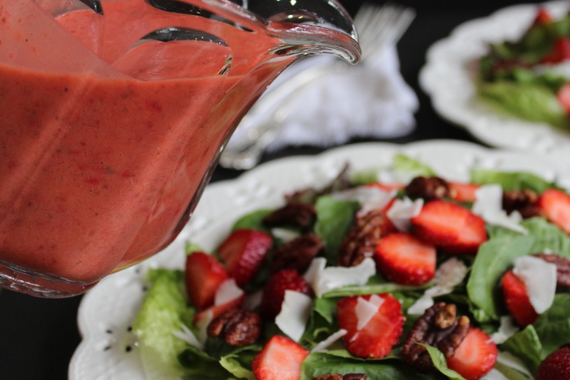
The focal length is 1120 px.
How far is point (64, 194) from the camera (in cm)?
39.9
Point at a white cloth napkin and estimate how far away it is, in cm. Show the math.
Pixel: (345, 103)
Opposite edges: (234, 132), (409, 88)
Size in the image = sqrt((409 - 234)**2 + (132 - 88)**2) = 180 px
Physical size ~ 11.2 cm
Depth = focal length * physical size / size in the image = 1120 * 11.2 / 180 = 69.7 cm
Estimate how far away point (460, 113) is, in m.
0.68
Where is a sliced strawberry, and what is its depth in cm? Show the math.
Pixel: (450, 227)
Opposite edges: (411, 218), (486, 239)
Size in the image = sqrt((486 - 411)**2 + (239 - 218)**2) = 78 px
Physical size ~ 3.4 cm
Depth = focal length * physical size / size in the image = 1120 * 3.4 / 78 = 48.8 cm
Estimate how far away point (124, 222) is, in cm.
41.0
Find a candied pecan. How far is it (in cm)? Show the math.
Pixel: (434, 335)
Opposite edges: (406, 362), (456, 305)
Size in the image = sqrt((456 - 406)**2 + (362 - 305)**2) = 76 px
Physical size ~ 3.0 cm
Depth = focal length * physical size / size in the image = 1120 * 3.0 / 76 = 44.2 cm
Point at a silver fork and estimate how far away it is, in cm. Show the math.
Pixel: (288, 91)
Opposite edges: (220, 161), (408, 7)
Size in the image = sqrt((408 - 220)**2 + (161 - 7)**2) = 243 px
Physical size ~ 15.5 cm
Depth = focal length * physical size / size in the image = 1120 * 15.5 / 243 = 71.4 cm
